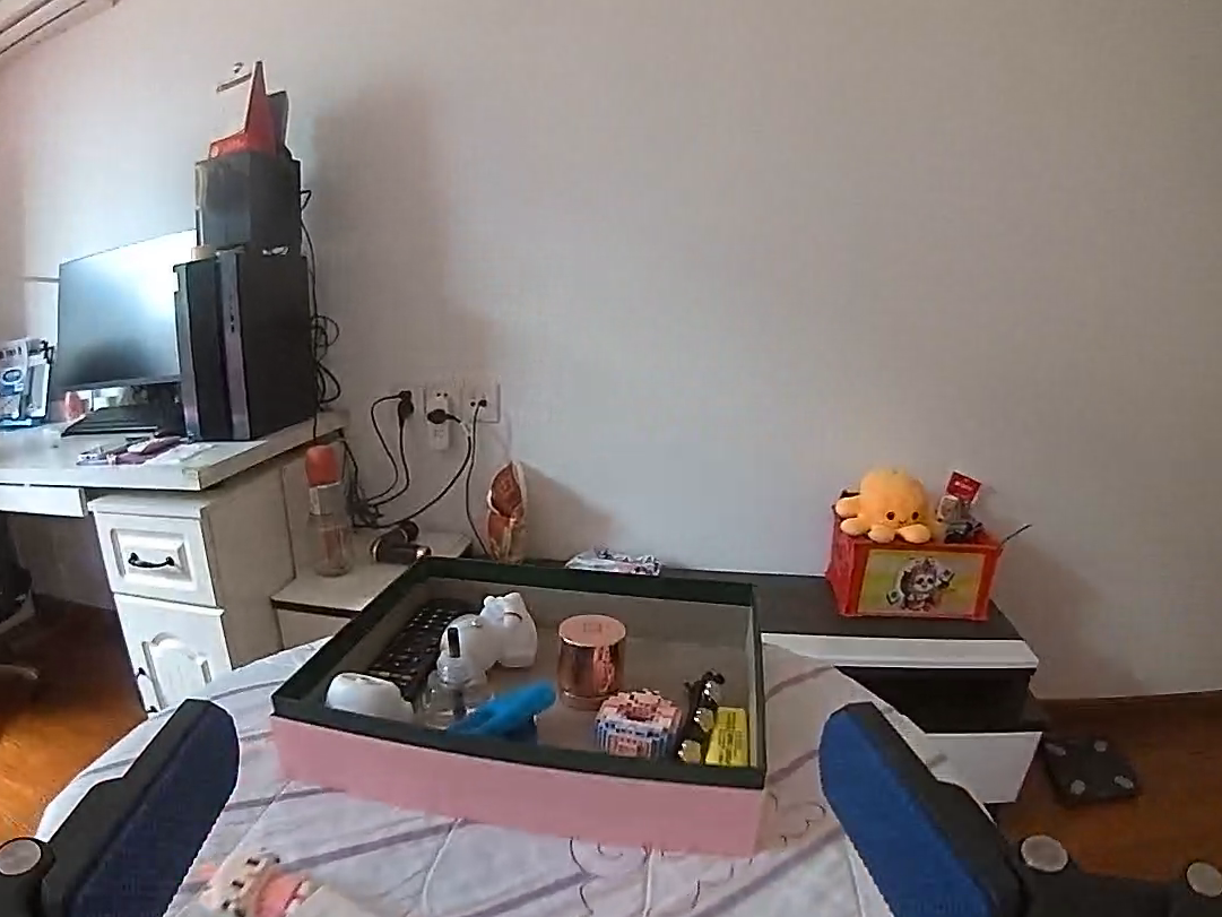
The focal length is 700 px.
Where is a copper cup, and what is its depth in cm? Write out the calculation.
Pixel: (591, 662)
Opposite edges: (589, 710), (592, 614)
Apparent size = √((592 - 589)² + (710 - 614)²) = 96 px
Physical size ≈ 6.6 cm
Depth = focal length × physical size / apparent size = 700 × 6.6 / 96 = 48.1 cm
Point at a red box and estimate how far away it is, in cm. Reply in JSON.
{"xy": [917, 580], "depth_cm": 118.2}
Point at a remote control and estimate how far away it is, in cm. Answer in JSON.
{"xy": [414, 648], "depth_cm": 52.1}
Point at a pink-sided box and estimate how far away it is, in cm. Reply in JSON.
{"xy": [527, 784], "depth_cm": 34.5}
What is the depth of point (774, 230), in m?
1.26
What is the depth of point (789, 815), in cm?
34.8
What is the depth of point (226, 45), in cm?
139.4
